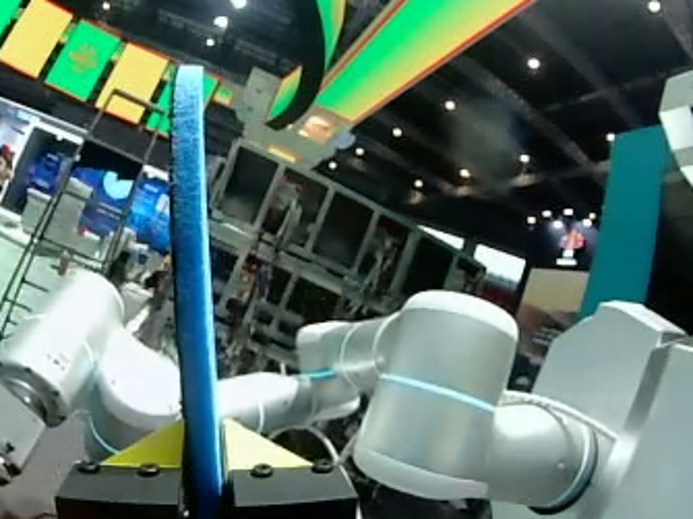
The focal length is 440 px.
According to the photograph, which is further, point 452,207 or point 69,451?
point 452,207

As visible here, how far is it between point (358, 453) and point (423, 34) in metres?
5.293

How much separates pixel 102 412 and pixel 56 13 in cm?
750.4

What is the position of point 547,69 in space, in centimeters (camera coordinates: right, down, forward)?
(272.5, -234.3, 484.3)

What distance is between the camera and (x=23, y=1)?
474.1cm

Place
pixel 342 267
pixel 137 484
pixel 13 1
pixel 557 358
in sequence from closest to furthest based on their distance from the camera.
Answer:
pixel 137 484, pixel 557 358, pixel 342 267, pixel 13 1

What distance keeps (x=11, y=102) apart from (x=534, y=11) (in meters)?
7.397

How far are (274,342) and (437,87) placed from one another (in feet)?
16.539

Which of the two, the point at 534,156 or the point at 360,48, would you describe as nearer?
the point at 360,48

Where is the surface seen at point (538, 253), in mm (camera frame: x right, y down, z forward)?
(3509, -114, 7366)

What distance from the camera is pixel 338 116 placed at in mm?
6607

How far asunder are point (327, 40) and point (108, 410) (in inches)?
212.90

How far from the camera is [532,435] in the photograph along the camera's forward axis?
39.4 centimetres

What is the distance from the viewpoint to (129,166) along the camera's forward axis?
7.848 ft

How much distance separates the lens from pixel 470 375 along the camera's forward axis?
1.157 feet

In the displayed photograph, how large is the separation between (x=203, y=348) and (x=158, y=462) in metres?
0.028

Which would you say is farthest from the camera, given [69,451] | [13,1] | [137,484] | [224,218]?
[13,1]

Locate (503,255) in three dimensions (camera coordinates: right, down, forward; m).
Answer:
(2.800, -0.075, 7.389)

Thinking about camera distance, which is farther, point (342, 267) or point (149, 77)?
point (149, 77)

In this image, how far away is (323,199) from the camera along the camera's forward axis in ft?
8.051

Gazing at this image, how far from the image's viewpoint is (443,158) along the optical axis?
24.204 feet

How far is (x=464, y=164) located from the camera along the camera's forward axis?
7370 mm

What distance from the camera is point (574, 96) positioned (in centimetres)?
500.0
